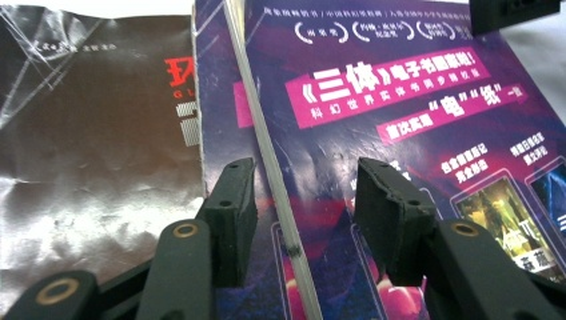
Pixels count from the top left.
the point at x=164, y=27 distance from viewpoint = 14.7 centimeters.
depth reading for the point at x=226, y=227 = 6.9 centimeters.
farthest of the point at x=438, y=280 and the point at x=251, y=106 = The point at x=251, y=106.
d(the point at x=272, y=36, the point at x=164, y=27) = 5.7 centimeters.
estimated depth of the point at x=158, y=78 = 13.4 centimeters.
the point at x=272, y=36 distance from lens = 14.0 centimeters.
